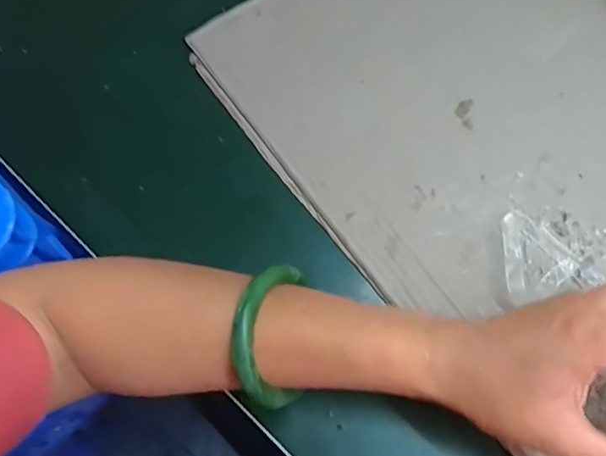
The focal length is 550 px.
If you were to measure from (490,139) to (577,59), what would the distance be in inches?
3.93

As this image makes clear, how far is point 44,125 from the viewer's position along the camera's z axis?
58.2cm

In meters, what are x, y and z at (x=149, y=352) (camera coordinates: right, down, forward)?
(-0.082, 0.070, 0.326)

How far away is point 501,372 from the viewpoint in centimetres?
24.8

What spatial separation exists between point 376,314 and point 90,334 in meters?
0.155

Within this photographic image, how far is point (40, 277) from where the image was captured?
0.329m

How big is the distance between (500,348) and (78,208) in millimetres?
466

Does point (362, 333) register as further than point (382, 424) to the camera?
No

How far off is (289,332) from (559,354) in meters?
0.138

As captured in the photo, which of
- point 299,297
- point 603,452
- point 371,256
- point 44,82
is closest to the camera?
point 603,452

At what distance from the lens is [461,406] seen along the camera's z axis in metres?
0.260

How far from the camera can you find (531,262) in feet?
1.167

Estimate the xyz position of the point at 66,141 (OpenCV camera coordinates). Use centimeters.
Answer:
(-21.7, -8.0, 58.4)

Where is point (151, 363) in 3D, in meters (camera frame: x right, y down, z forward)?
(-0.082, 0.077, 0.328)

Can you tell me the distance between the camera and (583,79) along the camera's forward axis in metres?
0.400

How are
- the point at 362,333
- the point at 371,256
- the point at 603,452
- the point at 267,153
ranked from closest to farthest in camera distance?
the point at 603,452
the point at 362,333
the point at 371,256
the point at 267,153

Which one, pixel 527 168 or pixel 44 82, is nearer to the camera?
pixel 527 168

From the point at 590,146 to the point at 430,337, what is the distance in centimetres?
21.5

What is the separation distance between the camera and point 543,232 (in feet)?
1.173

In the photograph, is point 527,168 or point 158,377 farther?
point 527,168

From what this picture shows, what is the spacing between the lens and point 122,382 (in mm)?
334

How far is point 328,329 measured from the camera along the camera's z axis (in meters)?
0.292

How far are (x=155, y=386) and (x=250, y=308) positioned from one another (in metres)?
0.082
